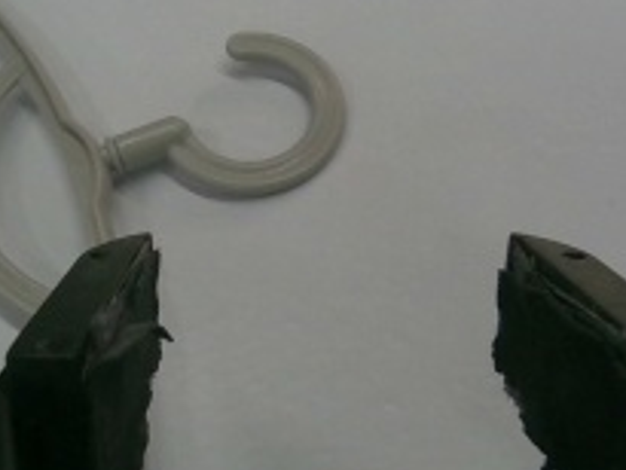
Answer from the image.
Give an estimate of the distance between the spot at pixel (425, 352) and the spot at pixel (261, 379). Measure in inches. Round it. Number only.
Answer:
2
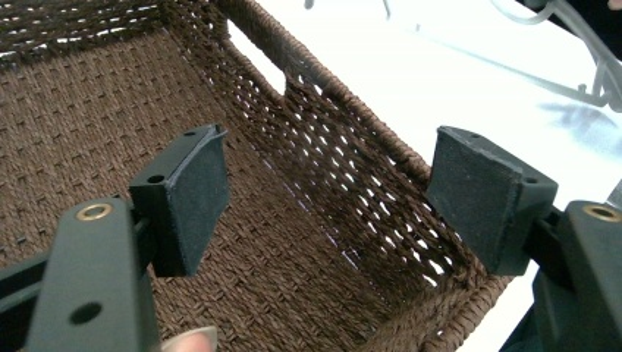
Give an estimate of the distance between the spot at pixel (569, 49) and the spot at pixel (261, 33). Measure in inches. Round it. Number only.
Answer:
21
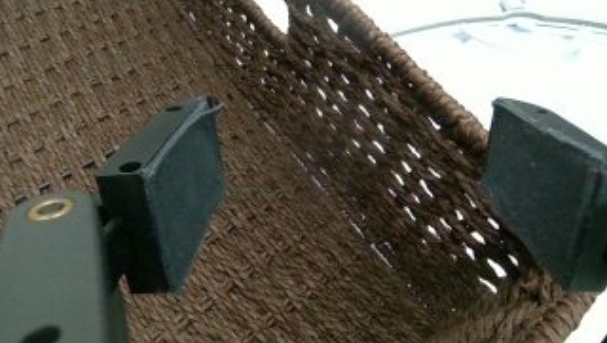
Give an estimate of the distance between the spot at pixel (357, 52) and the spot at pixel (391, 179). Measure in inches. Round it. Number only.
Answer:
2
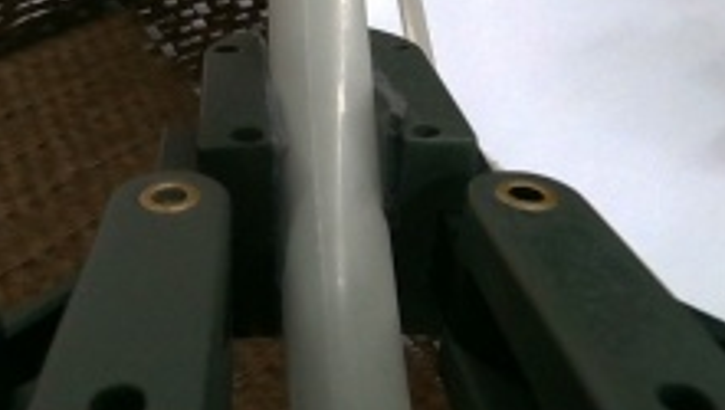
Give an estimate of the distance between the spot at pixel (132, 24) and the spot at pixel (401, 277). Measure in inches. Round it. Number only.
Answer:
14
